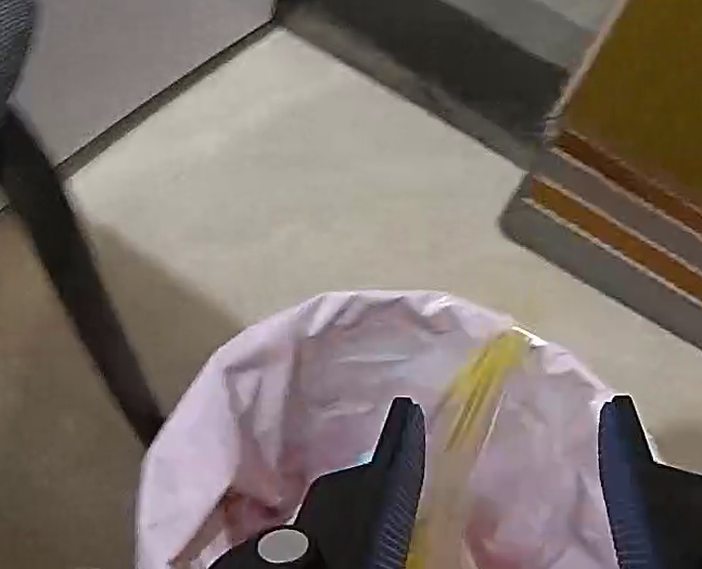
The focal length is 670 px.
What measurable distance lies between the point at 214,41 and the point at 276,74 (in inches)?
4.04

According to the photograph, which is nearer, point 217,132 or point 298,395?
point 298,395

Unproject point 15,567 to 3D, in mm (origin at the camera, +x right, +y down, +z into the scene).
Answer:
(-293, 231, 474)

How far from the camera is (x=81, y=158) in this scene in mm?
731

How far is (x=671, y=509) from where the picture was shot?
0.263 feet

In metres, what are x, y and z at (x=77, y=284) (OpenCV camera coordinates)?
(-0.093, 0.001, 0.213)

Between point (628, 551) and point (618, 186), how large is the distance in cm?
88.1

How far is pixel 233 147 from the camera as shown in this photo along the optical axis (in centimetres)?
78.9

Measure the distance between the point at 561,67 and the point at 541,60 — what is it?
0.094ft

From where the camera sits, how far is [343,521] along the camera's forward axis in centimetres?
9.1

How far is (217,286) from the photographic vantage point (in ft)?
2.215

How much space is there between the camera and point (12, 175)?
0.566 feet

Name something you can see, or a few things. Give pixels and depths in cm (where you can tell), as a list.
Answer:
- pink-lined trash bin [285, 470]: 40.4 cm
- yellow snack wrapper [464, 427]

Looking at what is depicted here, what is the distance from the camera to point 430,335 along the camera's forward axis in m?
0.377

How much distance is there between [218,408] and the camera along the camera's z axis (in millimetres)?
304

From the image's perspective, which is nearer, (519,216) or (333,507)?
(333,507)

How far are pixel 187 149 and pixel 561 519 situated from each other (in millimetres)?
588
